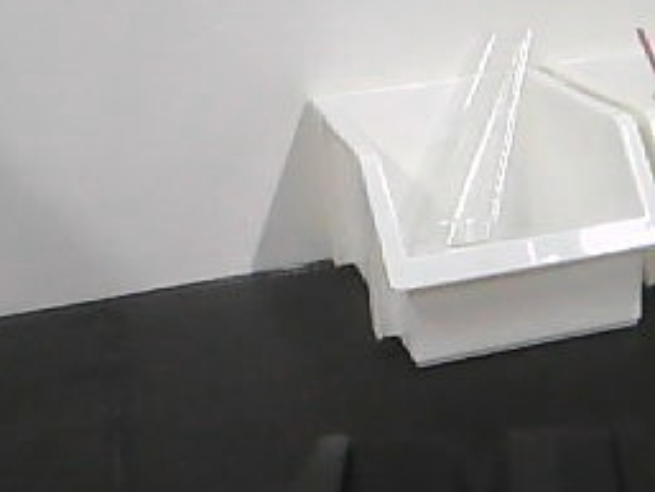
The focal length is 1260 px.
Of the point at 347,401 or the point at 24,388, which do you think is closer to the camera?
the point at 347,401

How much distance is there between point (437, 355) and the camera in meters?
0.659

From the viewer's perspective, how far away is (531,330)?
0.663 metres

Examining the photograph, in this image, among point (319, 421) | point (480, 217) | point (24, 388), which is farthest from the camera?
point (480, 217)

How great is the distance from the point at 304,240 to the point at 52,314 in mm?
165

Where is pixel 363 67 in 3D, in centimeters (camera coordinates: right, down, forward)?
(2.3, -11.7, 82.4)

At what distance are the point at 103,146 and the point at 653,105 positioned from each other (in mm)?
345

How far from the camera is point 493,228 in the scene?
0.782 metres

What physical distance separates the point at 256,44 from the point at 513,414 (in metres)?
0.326

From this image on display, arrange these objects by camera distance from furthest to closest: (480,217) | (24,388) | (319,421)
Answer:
(480,217), (24,388), (319,421)

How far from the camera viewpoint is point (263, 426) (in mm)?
621

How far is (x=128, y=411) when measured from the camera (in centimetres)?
66.0

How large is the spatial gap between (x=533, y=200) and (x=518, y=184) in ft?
0.058

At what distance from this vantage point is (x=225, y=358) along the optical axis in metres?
0.711

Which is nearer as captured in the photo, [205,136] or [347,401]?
[347,401]

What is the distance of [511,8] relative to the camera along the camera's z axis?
828 mm

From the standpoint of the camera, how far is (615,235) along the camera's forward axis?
2.092 ft

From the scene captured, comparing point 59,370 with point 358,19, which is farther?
point 358,19

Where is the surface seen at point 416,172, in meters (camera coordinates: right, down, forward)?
(0.059, -0.049, 0.831)

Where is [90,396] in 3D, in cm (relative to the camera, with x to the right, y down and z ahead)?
(-12.3, 7.9, 68.5)

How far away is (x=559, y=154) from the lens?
74.4 centimetres

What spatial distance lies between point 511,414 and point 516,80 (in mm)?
296

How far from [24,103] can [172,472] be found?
0.302 meters
